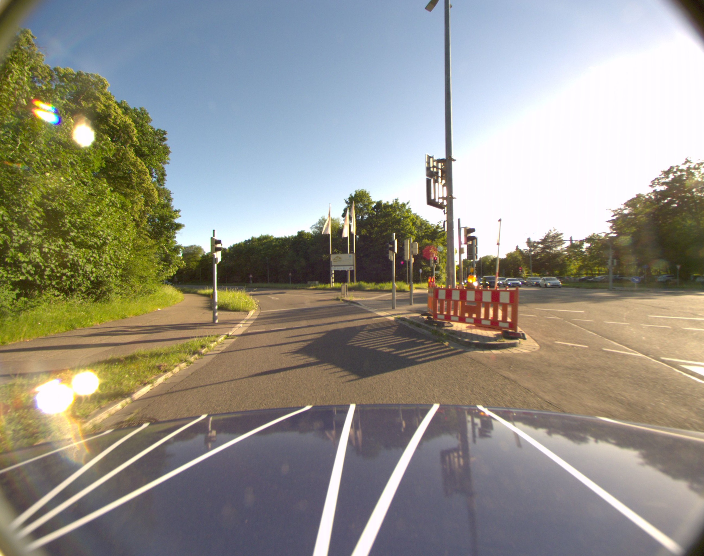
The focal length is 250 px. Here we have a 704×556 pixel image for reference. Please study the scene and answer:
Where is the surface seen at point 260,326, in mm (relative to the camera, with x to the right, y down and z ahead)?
(-3542, 1732, 9462)

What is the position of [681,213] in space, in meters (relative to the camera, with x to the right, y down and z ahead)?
(45.51, -9.36, 34.35)

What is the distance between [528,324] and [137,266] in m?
19.7

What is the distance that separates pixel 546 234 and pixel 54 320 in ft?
295

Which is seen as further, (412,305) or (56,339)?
(412,305)

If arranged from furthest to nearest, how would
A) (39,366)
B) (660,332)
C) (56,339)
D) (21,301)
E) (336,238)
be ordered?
(336,238)
(21,301)
(56,339)
(660,332)
(39,366)

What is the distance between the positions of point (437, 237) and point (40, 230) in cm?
5177

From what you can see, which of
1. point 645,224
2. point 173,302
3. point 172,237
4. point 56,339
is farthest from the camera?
point 645,224

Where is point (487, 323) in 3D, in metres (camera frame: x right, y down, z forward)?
(4.48, 1.43, 8.28)

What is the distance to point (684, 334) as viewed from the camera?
6.50 meters

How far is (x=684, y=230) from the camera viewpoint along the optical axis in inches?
1358

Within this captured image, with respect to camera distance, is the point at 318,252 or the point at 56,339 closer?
the point at 56,339

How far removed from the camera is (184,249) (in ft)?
96.2

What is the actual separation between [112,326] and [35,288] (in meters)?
4.50

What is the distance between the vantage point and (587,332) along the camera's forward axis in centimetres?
691

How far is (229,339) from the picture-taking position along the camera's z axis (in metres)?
7.43

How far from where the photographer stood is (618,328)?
7.20 meters

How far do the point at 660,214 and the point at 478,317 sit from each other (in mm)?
47593

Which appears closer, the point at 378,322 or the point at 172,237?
the point at 378,322

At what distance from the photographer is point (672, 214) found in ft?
110

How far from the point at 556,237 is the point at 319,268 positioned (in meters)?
65.2

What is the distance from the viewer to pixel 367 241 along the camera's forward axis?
54342 millimetres

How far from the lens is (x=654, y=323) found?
7830 mm
